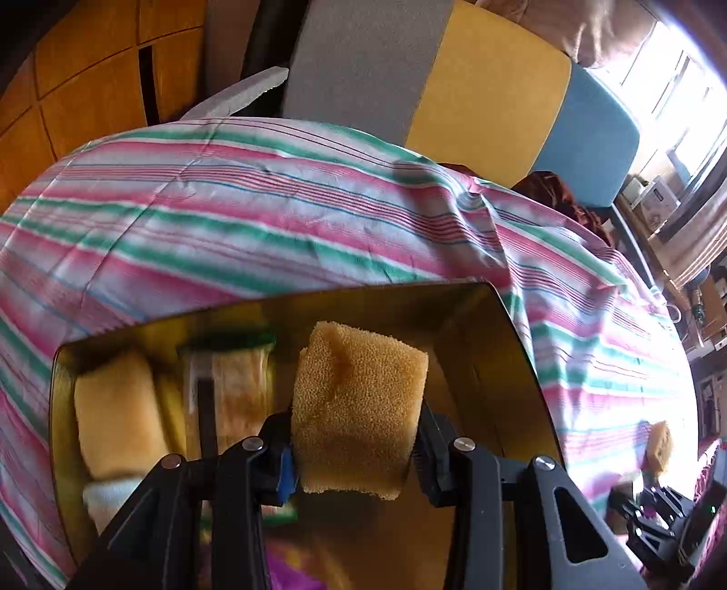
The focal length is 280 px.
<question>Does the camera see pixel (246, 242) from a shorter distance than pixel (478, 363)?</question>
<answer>no</answer>
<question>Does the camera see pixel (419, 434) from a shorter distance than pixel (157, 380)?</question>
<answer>yes</answer>
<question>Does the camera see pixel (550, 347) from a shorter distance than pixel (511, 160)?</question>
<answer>yes</answer>
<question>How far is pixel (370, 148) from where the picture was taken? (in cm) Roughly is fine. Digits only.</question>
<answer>29</answer>
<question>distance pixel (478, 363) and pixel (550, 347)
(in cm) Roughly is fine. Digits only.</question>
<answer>10</answer>
